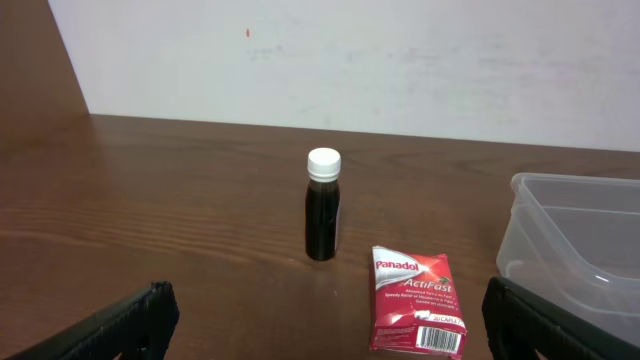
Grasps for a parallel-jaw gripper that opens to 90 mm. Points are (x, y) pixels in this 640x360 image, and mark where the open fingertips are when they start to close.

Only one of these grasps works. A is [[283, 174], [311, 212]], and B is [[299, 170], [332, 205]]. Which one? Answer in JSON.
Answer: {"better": "B", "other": "slips"}

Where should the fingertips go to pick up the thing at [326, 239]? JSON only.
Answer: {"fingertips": [[296, 185], [351, 187]]}

